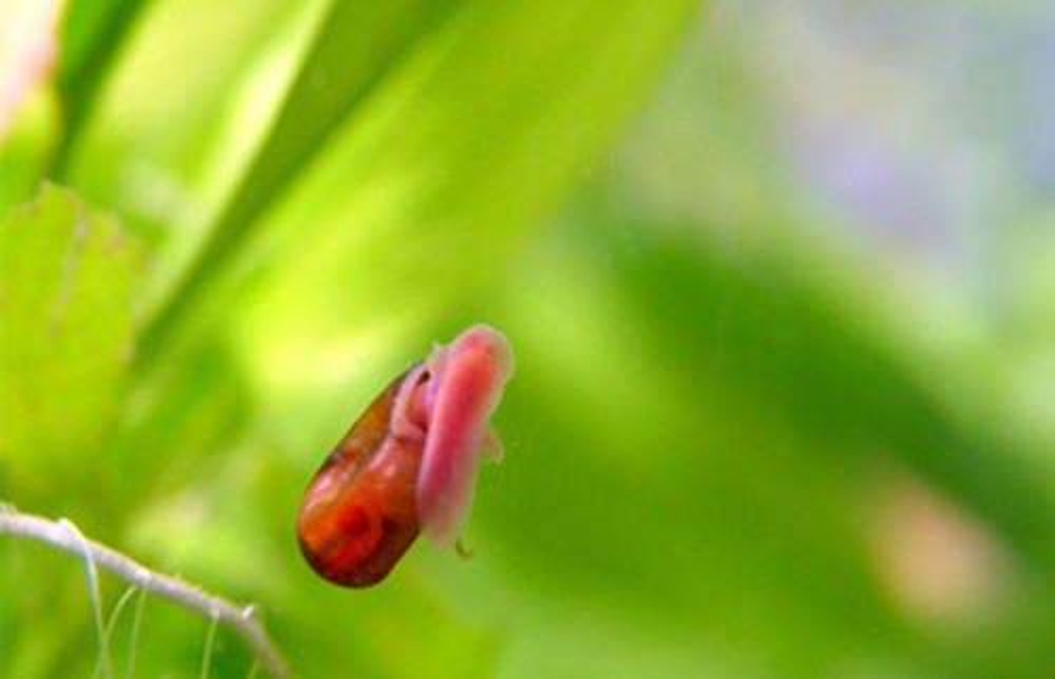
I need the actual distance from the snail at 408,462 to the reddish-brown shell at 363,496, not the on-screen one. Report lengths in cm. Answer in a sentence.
The Euclidean distance from the snail at 408,462 to the reddish-brown shell at 363,496 measures 0.3 cm.
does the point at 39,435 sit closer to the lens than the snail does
no
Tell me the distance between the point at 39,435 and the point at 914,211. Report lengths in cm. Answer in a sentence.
distance from the point at 39,435 to the point at 914,211 is roughly 6.8 cm
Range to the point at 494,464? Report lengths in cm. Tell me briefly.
The camera depth at the point at 494,464 is 10.4 cm.
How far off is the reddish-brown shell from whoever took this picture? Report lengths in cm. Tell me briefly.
The reddish-brown shell is at a depth of 10.5 cm.
